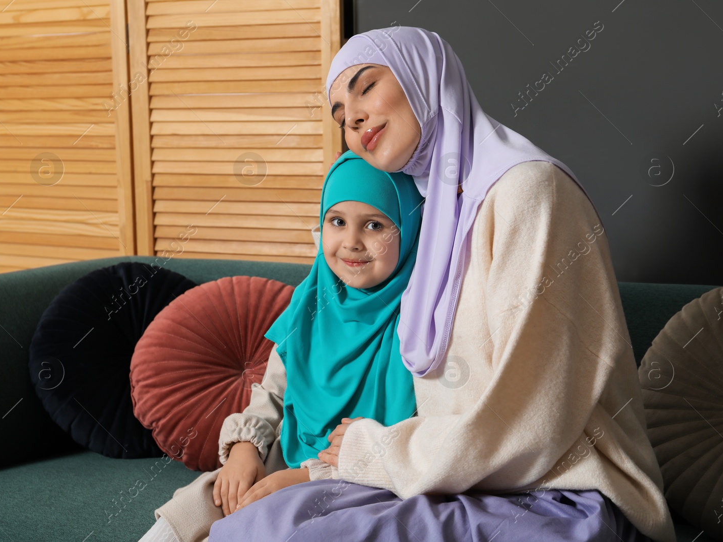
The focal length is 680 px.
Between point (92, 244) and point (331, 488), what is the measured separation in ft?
6.41

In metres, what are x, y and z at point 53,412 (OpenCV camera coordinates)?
(-0.83, 0.38, 1.83)

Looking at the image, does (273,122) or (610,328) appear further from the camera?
(273,122)

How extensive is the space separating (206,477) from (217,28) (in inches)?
64.9

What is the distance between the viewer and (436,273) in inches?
46.5

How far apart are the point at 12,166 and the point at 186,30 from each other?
102 centimetres

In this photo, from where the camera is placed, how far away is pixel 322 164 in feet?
7.66

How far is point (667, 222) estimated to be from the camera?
187 cm

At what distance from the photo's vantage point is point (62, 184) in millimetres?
2751

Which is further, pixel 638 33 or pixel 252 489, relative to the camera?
pixel 638 33

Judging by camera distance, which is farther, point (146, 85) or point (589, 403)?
point (146, 85)

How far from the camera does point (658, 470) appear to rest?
1178 mm

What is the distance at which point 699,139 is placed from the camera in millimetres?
1817

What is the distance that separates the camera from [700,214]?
1827 millimetres

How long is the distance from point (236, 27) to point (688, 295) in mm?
1677

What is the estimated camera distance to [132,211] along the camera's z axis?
2.63 m

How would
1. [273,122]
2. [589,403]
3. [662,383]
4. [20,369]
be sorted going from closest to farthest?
1. [589,403]
2. [662,383]
3. [20,369]
4. [273,122]

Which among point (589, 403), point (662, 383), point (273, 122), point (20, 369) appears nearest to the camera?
point (589, 403)

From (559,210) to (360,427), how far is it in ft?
1.63

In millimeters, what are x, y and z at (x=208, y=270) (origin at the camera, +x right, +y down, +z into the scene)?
(-503, -2, 2232)

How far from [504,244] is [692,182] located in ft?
3.28

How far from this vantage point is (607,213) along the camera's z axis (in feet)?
6.38

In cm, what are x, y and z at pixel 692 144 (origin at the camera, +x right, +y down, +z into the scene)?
(88, -34, 182)
